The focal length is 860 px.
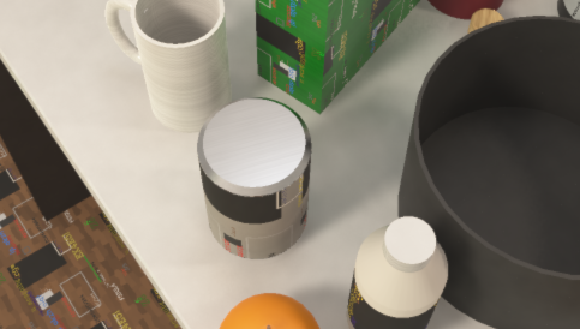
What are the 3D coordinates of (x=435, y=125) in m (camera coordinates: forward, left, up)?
(0.675, -0.115, 0.031)

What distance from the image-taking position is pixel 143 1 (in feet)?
2.028

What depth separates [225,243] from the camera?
24.61 inches

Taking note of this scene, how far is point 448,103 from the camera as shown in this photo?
661 mm

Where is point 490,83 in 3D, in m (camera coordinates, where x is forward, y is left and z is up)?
(0.665, -0.157, 0.063)

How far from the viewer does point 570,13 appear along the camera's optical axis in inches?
28.36

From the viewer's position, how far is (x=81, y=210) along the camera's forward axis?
64.89 inches

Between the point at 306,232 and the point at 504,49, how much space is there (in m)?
0.200

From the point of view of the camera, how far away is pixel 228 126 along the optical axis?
562 mm

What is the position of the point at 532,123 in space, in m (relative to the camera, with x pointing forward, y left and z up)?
(0.691, -0.197, 0.033)

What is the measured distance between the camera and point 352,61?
69.0cm

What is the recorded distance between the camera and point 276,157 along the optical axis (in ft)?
1.809

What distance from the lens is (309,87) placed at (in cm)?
67.4
